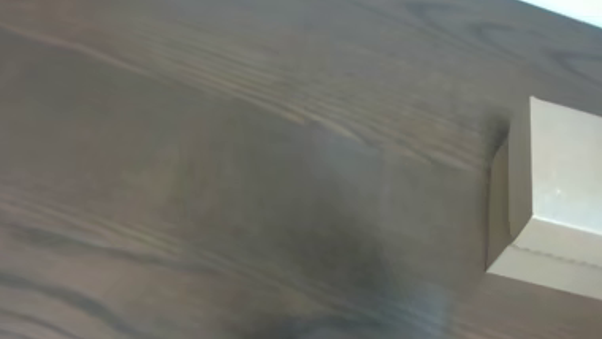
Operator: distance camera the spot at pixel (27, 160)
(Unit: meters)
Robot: 0.484 meters
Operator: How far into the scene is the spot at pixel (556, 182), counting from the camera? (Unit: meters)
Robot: 0.384 meters
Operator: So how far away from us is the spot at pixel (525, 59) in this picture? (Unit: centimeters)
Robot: 63.3 centimeters
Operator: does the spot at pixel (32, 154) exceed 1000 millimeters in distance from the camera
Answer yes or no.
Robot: no
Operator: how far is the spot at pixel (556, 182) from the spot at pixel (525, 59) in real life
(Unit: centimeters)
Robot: 30.3 centimeters
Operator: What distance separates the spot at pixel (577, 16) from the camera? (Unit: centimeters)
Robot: 70.2 centimeters
